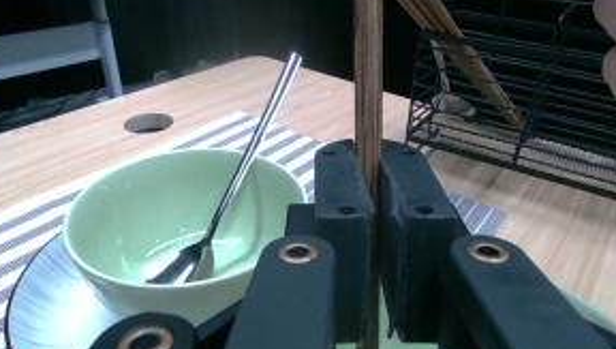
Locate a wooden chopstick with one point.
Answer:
(368,58)

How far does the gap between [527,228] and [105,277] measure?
0.300 meters

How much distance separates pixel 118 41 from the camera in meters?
2.134

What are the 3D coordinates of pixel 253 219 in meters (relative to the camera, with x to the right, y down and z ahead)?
(-0.035, 0.028, 0.300)

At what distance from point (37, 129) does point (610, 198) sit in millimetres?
534

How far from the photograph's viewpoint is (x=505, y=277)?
0.065m

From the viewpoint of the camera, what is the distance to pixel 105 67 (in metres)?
1.891

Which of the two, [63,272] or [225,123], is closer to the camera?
[63,272]

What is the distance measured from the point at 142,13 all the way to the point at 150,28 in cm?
8.2

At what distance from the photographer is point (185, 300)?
0.665 feet

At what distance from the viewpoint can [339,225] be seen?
7.8cm

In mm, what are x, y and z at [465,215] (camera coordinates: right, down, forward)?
(125, 32, 368)

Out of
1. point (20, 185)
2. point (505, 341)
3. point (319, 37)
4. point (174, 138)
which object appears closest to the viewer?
point (505, 341)

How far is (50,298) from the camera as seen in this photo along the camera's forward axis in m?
0.263

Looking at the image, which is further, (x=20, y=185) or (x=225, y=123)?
(x=225, y=123)

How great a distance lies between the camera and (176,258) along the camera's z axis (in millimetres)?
285

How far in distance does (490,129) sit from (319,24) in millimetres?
1224

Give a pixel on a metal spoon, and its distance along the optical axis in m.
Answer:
(238, 176), 0.286 m

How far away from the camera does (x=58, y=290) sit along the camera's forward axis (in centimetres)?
26.9
